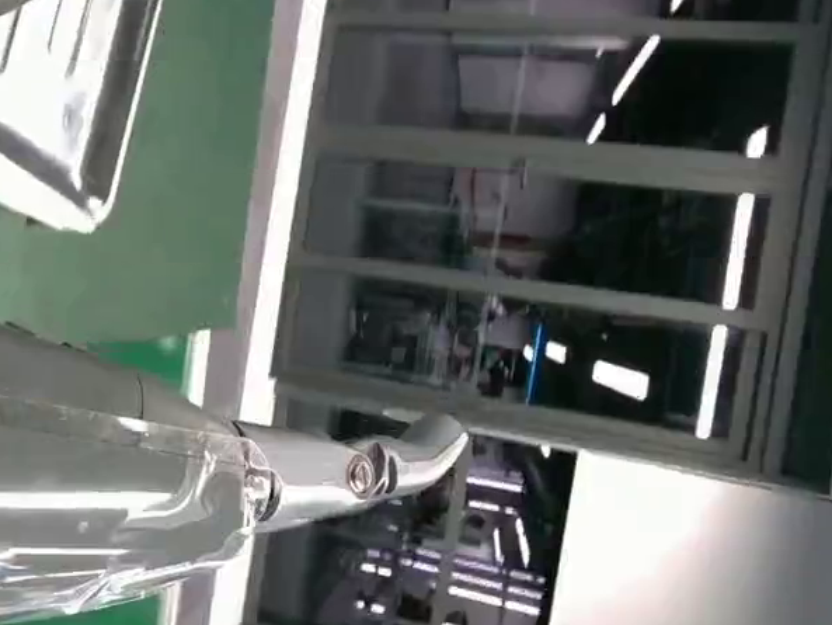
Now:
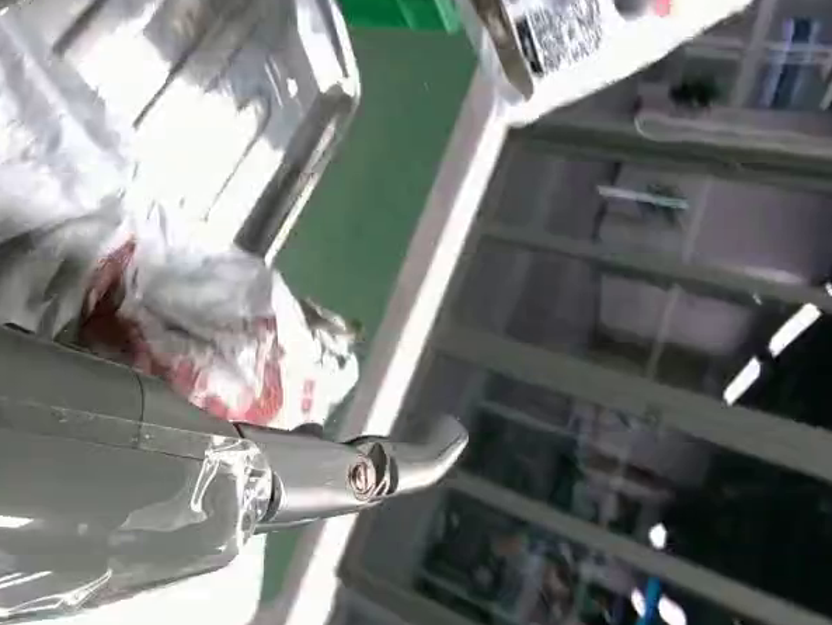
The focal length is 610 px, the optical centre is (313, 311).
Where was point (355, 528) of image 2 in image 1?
[282, 341]
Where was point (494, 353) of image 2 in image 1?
[374, 151]
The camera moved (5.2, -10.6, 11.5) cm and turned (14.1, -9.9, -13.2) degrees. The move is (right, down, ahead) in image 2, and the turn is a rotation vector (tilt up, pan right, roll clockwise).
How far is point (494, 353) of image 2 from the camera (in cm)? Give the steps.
In image 1: (374, 151)
Lens distortion: small
Corrected for the turn = (374, 151) rotated by (-14.1, 9.9, 13.2) degrees = (498, 331)
Parallax in y = 331 - 353 = -22 px
Pixels from centre = 331 - 311 = 20 px
Depth = (focal length × move down - pixels from centre × move ahead) / parallax = (610 × (-10.6) - 20 × 11.5) / (-22) = (-6466 - 230) / (-22) = -6696 / (-22) = 304.4 cm
